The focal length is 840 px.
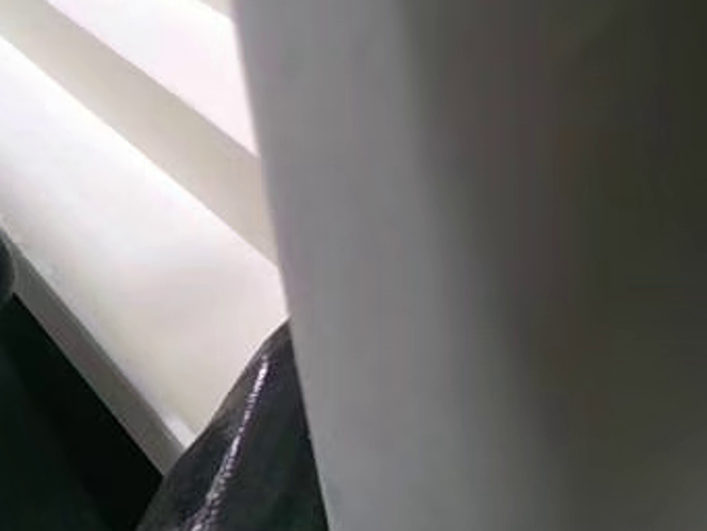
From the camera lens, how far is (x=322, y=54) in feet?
0.178

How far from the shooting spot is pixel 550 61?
0.149ft

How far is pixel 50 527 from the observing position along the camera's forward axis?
0.578 feet

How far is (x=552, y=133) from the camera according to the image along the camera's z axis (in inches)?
1.85

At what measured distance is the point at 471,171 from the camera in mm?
50

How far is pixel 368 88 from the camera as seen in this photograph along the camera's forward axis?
0.052 m

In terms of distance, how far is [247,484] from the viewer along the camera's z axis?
0.063 metres

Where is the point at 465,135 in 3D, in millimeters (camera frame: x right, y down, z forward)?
(7, -8, 49)

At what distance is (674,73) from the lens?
4.4 cm

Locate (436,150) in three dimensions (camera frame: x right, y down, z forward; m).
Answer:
(0.005, -0.007, 0.050)

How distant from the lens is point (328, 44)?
0.053 metres
